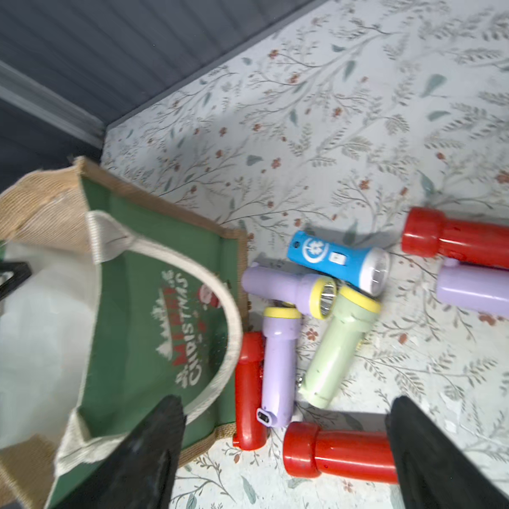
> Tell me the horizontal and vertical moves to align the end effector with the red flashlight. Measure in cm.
4.6 cm right, 18.7 cm down
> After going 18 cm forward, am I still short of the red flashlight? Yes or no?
no
